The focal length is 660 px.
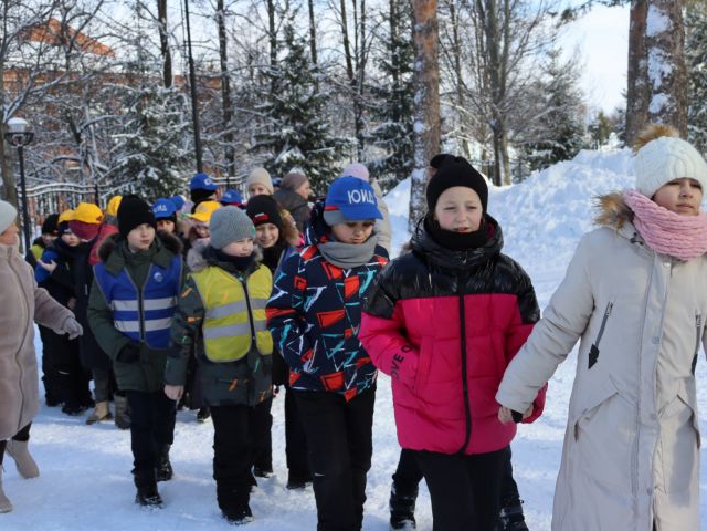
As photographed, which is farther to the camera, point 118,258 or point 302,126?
point 302,126

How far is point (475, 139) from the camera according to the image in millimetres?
28888

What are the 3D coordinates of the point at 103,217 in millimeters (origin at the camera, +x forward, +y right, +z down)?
(6762, -2547, -490)

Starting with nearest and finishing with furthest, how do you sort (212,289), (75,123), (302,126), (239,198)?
(212,289), (239,198), (302,126), (75,123)

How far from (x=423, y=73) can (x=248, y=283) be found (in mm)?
7693

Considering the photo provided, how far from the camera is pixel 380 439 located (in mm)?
4903

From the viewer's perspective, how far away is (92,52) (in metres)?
24.8

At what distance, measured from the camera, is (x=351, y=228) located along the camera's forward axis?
10.9ft

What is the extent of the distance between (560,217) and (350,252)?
34.0 feet

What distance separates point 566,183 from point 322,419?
11.8m

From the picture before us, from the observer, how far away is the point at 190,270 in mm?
3912

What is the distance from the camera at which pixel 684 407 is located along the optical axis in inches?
88.0

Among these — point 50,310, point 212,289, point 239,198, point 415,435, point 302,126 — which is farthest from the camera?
point 302,126

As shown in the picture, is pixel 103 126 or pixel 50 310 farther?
pixel 103 126

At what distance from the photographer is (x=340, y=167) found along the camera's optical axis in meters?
23.9

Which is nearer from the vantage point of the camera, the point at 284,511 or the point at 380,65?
the point at 284,511

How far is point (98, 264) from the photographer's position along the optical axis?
14.5ft

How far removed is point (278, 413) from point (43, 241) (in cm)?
327

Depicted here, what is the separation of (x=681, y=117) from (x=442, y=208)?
7.24m

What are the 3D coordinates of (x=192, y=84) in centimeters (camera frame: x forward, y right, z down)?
(1816, -441, -496)

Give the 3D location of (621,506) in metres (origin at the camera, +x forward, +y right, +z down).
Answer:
(2.24, 0.92, 0.83)

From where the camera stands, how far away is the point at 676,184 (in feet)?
7.47

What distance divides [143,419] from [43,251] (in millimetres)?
3417
